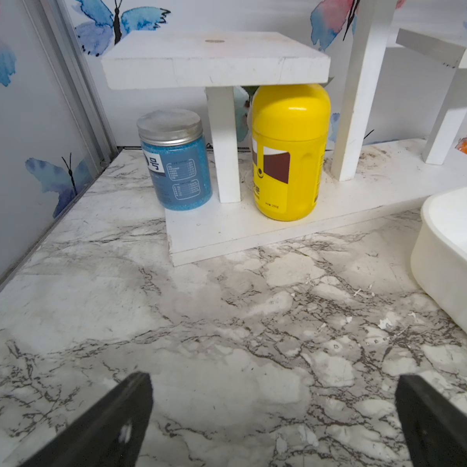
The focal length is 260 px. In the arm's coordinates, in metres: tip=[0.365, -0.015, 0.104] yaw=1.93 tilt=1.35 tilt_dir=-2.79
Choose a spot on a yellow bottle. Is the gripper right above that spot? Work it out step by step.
Yellow bottle: pixel (288, 109)
Spot straight below the gripper: (268, 460)
Offset right in the picture ≈ 0.012 m
Offset up in the picture ≈ 0.182 m
Picture right, in the arm's axes = (cos(yaw), sin(yaw)) = (cos(1.93), sin(1.93)) = (-0.352, 0.936)
Picture up, in the arm's axes = (-sin(yaw), cos(yaw)) = (-0.936, -0.352)
Move = offset right × picture right + offset up × picture up = 0.012 × (-0.352, 0.936) + 0.182 × (-0.936, -0.352) = (-0.175, -0.053) m
Target = tip + move = (0.365, -0.015) + (-0.175, -0.053) = (0.190, -0.068) m
Length of the move = √((-0.175)² + (-0.053)²) = 0.183 m
Lined up (within 0.02 m)? 0.183 ≥ 0.02, so no
